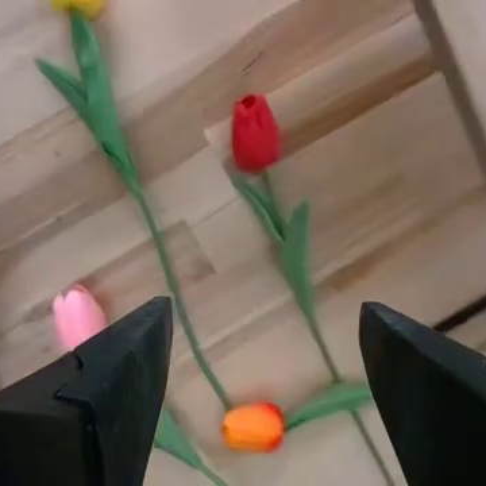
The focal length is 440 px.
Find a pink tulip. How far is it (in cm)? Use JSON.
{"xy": [81, 317], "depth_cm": 27.0}
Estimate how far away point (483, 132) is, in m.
0.167
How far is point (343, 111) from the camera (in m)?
0.305
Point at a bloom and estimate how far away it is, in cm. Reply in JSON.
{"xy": [254, 126], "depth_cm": 27.3}
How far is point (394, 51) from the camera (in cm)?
30.4
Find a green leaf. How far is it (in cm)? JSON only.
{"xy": [266, 215], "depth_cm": 30.8}
